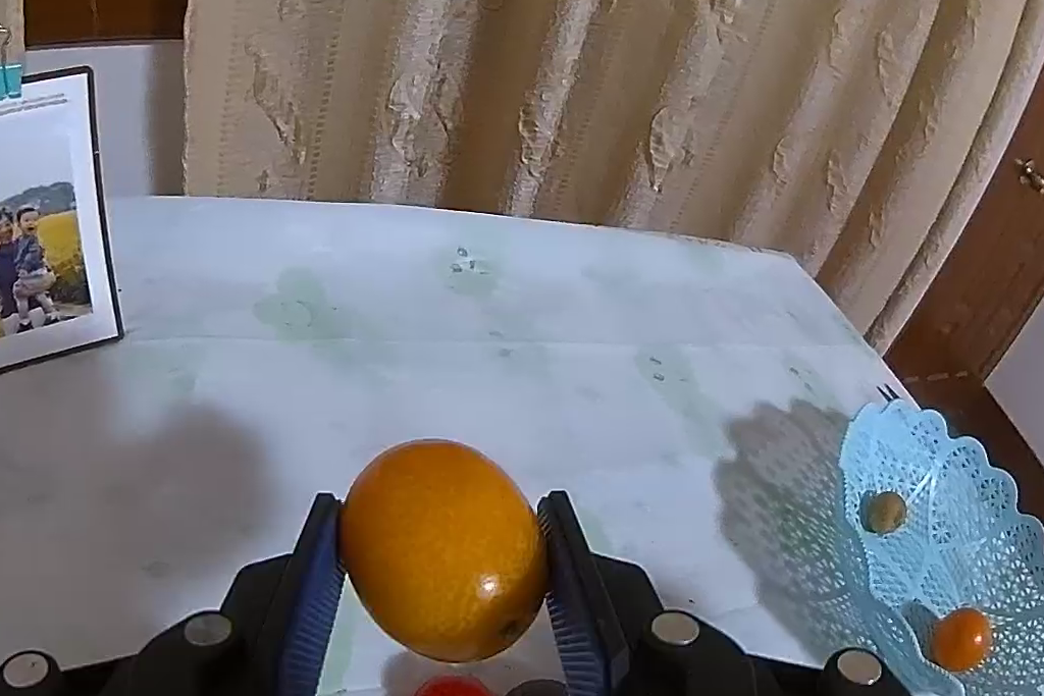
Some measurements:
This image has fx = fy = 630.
7.7 cm of clearance, enough for the large yellow-orange fruit near (444, 551)? Write 1 for yes and 0 for no.
Answer: 1
In the actual world, the large yellow-orange fruit near (444, 551) is how far from the desk near (347, 371) in centimeters?
Answer: about 23.9 cm
